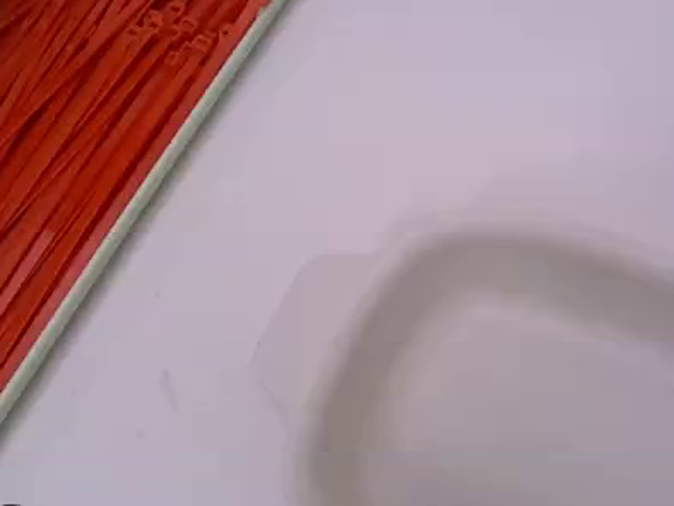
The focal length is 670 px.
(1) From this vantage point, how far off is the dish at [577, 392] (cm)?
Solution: About 24.9 centimeters
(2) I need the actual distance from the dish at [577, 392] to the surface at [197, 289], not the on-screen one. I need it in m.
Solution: About 0.164 meters
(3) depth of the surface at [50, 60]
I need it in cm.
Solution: About 34.4 centimeters
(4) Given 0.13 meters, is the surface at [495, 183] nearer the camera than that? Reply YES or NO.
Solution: NO
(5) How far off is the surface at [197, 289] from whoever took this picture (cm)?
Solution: About 29.6 centimeters
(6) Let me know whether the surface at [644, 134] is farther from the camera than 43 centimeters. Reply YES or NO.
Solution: NO
